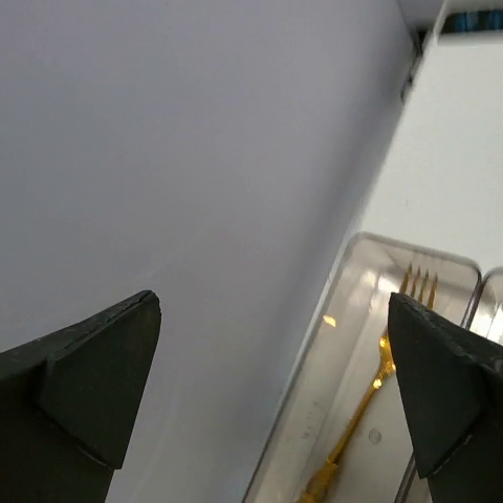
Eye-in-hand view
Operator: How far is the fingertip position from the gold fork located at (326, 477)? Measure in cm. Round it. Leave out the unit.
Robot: 18
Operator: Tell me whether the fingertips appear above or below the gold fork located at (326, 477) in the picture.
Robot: above
